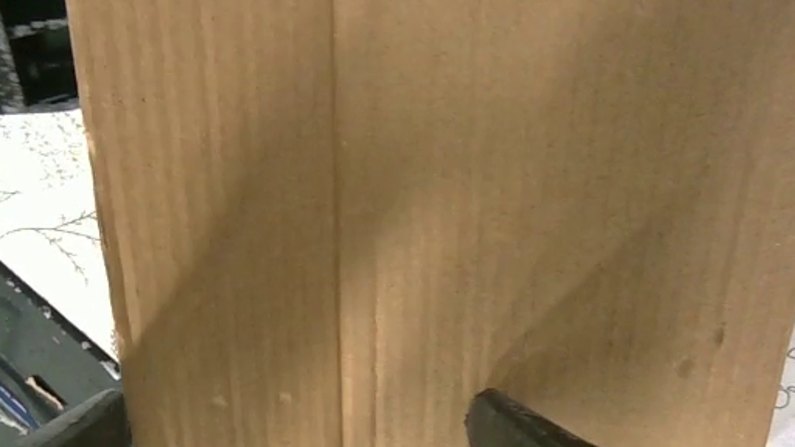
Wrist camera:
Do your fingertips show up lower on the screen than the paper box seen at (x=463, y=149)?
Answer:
Yes.
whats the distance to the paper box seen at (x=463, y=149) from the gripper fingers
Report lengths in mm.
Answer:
The paper box seen at (x=463, y=149) lies roughly 64 millimeters from the fingertips.
